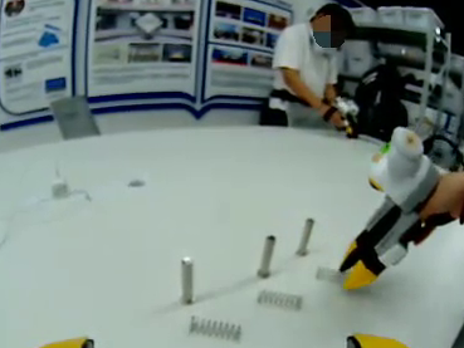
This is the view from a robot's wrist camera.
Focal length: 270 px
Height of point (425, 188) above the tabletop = 0.16m
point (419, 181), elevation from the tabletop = 0.17m
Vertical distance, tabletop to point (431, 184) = 0.17m
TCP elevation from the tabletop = 0.12m
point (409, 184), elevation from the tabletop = 0.16m
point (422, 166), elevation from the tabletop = 0.18m
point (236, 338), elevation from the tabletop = 0.00m
